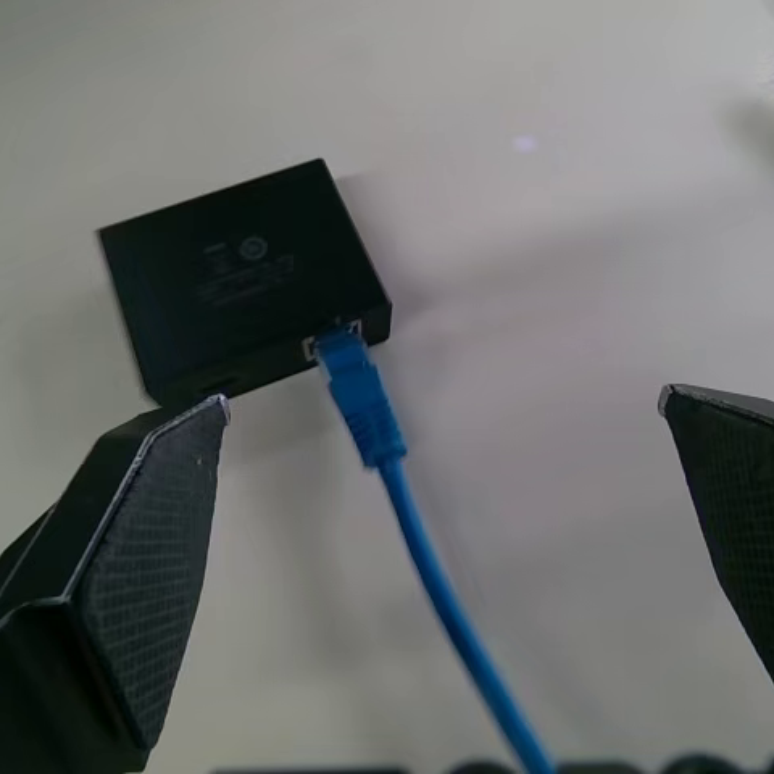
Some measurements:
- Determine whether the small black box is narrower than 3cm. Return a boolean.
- False
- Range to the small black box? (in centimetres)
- Maybe 14.3cm.
